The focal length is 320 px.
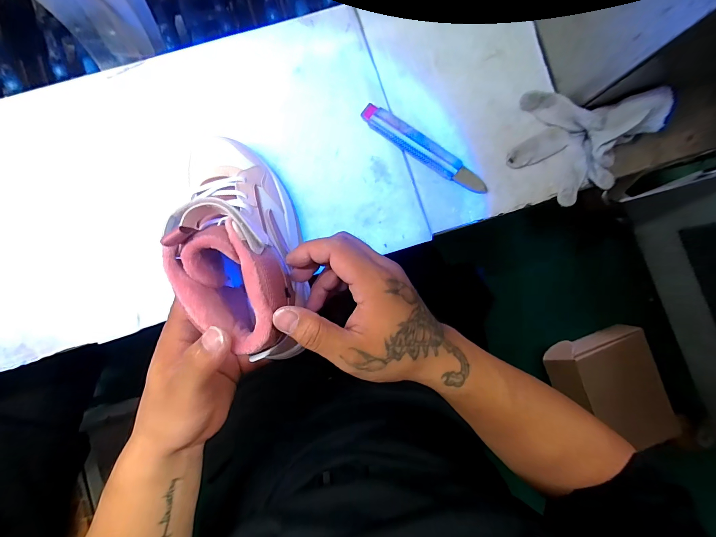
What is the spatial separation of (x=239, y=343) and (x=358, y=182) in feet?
0.741

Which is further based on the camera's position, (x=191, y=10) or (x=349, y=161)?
(x=191, y=10)

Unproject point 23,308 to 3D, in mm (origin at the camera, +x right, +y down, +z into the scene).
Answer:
(-379, 45, 360)

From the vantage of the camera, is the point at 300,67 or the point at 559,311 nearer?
the point at 300,67

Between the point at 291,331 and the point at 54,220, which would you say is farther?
the point at 54,220

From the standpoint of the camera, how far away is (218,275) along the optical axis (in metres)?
0.255

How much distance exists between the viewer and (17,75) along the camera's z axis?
0.411 metres

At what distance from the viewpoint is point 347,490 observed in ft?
0.999

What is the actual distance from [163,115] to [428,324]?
1.233ft

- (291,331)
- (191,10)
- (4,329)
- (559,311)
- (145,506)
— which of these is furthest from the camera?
(559,311)

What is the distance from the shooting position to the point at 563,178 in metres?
0.372

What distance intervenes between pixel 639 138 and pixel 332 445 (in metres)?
0.510

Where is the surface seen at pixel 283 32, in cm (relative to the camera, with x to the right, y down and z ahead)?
(-8.7, -27.7, 37.3)

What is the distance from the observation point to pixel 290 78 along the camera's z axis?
377mm

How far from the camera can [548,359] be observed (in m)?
1.072

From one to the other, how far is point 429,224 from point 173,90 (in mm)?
337

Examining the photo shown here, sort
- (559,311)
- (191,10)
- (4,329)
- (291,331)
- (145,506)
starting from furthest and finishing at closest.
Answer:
(559,311) > (191,10) > (4,329) > (145,506) > (291,331)

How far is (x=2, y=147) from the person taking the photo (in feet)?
1.180

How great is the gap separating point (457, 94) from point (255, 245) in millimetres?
306

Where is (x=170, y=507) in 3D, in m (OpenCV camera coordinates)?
(-0.156, 0.198, 0.264)

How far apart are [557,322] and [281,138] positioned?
1.150m

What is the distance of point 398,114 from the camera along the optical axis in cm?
37.9

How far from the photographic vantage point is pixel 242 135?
0.371 meters
